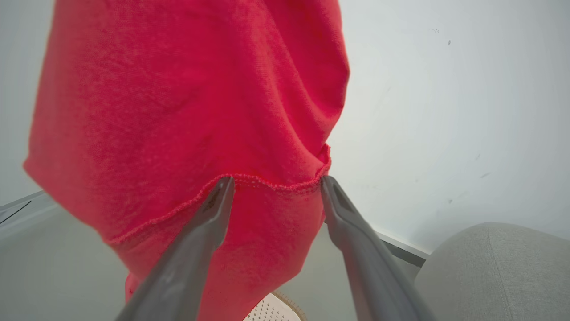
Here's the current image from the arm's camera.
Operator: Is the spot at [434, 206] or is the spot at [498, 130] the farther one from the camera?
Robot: The spot at [434, 206] is the more distant one.
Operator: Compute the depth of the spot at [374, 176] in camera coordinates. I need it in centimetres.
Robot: Estimated at 61.0 centimetres.
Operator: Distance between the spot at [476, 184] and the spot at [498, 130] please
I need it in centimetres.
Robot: approx 12.9 centimetres
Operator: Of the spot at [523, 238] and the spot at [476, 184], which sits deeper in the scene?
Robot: The farther one is the spot at [476, 184].
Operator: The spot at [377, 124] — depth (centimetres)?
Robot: About 54.9 centimetres from the camera.
